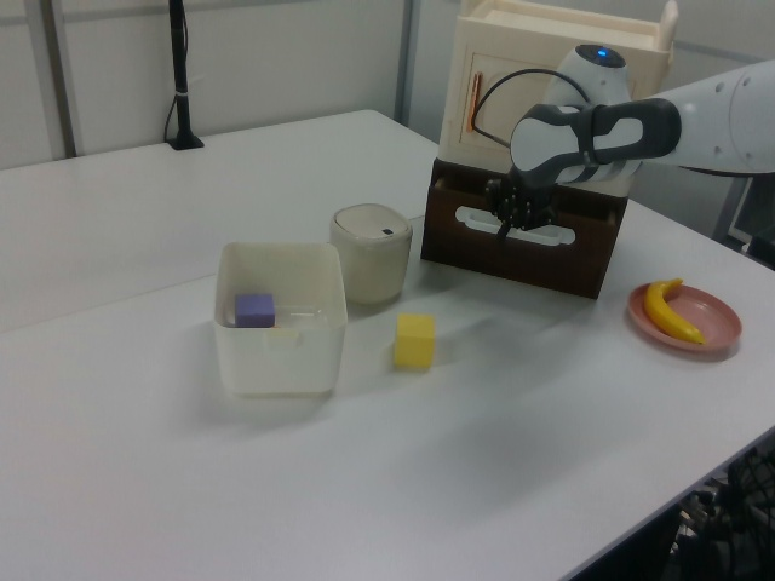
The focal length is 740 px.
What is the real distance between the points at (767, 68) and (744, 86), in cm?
2.4
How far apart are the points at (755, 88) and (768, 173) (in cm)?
9.1
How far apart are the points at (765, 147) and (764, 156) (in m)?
0.013
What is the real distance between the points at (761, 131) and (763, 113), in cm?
1.7
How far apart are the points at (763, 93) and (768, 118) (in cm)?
2.4
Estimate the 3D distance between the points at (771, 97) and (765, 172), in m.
0.085
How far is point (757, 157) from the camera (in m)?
0.709
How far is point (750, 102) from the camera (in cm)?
69.3
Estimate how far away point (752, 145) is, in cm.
70.3
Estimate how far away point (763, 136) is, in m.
0.687
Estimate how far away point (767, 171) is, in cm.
72.5
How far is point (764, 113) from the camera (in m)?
0.680
